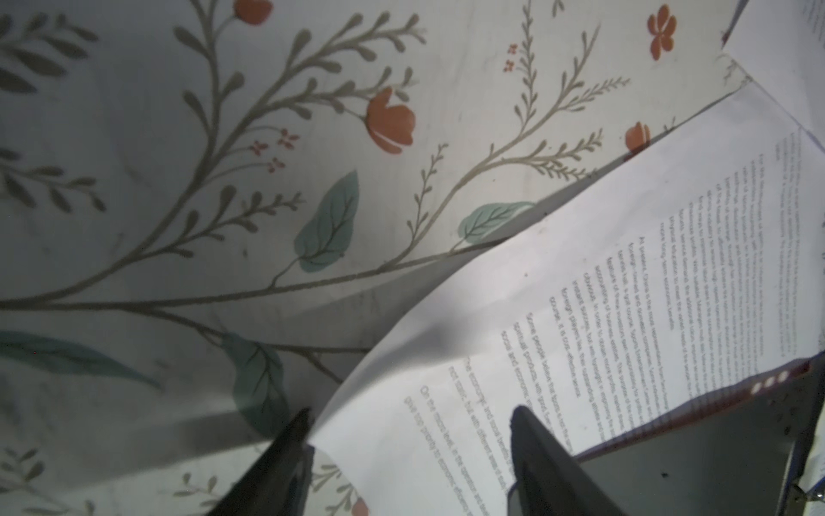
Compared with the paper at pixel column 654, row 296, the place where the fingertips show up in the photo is lower.
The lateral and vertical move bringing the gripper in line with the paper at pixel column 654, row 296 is 12.0 centimetres to the right and 0.8 centimetres up.
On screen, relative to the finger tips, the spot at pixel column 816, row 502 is lower.
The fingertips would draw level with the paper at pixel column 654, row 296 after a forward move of 5.7 centimetres.
